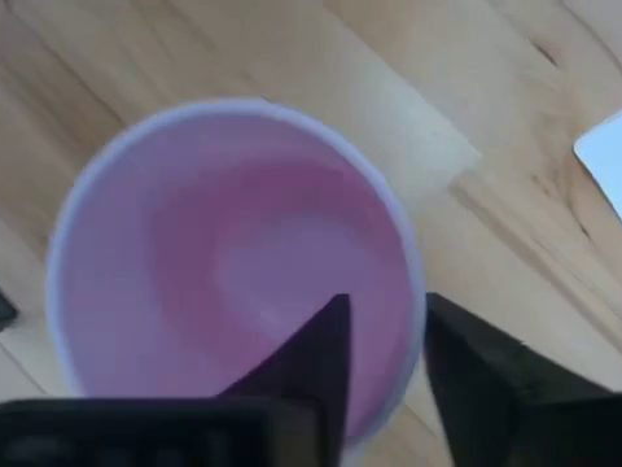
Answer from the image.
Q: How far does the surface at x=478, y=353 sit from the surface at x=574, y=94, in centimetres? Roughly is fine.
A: Best guess: 14cm.
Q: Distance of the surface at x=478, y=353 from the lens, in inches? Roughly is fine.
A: That's 3in.
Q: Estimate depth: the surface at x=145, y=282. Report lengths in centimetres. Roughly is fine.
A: Close to 11cm.
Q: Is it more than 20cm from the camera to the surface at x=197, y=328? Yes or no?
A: no
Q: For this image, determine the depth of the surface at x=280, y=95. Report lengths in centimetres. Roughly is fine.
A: Its depth is about 18cm.
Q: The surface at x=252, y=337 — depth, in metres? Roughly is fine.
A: Maybe 0.14m.
